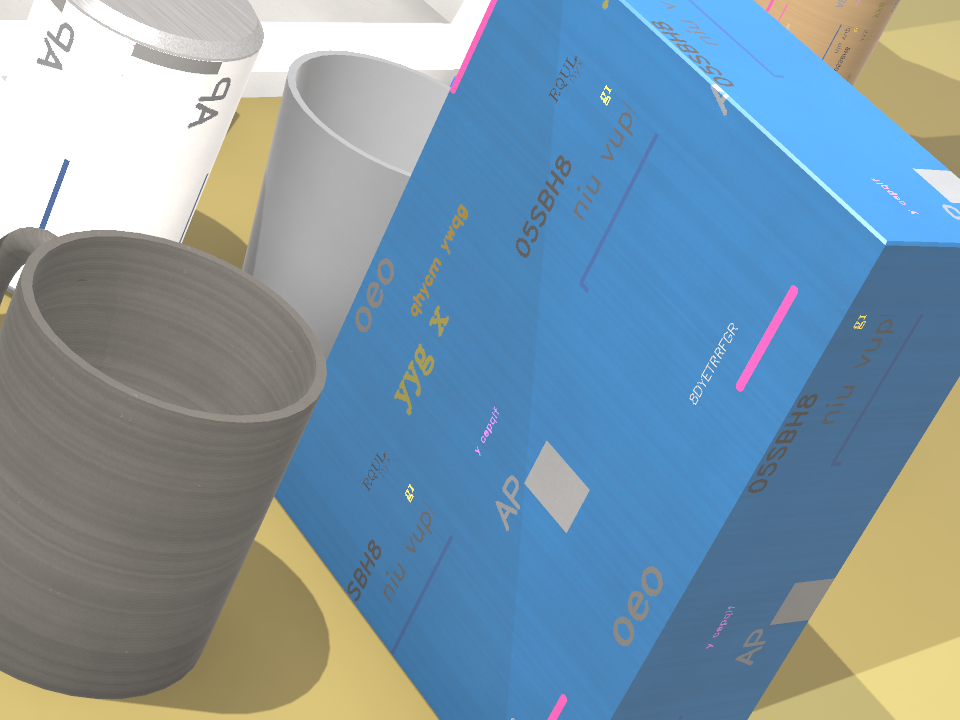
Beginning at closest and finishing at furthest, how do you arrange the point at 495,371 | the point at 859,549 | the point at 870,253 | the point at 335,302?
the point at 870,253 < the point at 495,371 < the point at 335,302 < the point at 859,549

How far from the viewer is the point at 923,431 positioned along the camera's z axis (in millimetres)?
629

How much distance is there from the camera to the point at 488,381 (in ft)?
2.20

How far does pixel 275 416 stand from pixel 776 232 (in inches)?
5.37

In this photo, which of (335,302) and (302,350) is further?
(335,302)

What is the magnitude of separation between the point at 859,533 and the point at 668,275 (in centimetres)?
9.4

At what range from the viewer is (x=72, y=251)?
63.9cm

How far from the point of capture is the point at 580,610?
2.111 feet

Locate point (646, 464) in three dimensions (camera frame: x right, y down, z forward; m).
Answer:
(0.044, 0.028, 0.623)

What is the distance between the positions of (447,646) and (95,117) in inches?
8.12

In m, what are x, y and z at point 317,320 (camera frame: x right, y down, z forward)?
(-0.057, -0.014, 0.820)

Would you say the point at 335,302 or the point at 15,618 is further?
the point at 335,302

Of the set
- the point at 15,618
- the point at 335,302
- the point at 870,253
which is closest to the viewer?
the point at 870,253

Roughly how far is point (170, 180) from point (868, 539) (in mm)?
304

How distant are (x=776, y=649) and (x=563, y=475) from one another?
80 millimetres

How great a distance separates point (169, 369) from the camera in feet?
2.21

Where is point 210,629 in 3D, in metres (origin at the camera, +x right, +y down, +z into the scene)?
(-0.076, 0.076, 0.657)

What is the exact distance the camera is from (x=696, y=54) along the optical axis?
2.020 feet

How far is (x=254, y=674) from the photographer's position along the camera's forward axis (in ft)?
2.21

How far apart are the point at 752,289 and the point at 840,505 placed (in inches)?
2.87

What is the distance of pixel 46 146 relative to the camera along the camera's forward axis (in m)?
0.76

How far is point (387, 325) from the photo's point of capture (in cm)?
70.5
